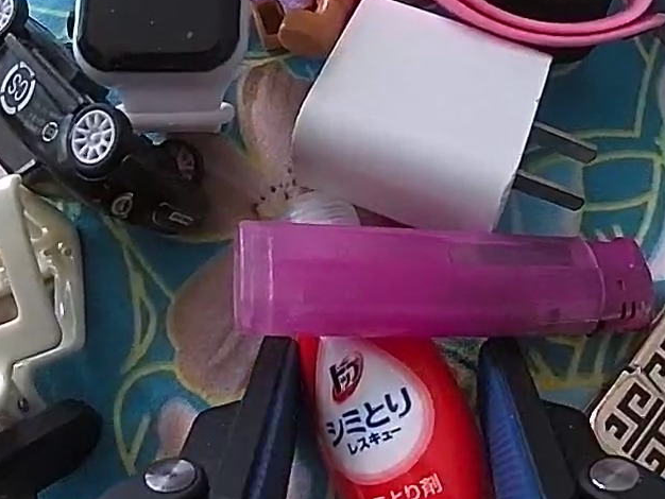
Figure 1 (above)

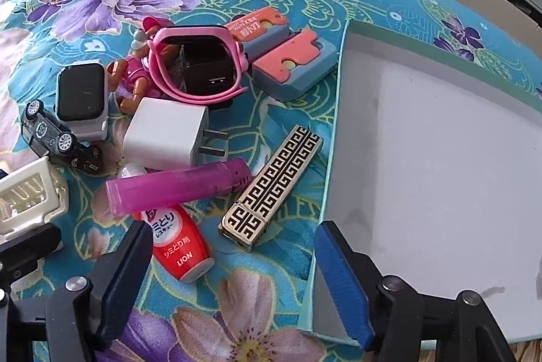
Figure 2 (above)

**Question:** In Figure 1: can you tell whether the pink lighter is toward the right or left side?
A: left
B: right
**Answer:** B

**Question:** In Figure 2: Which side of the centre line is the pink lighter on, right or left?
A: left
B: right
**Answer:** A

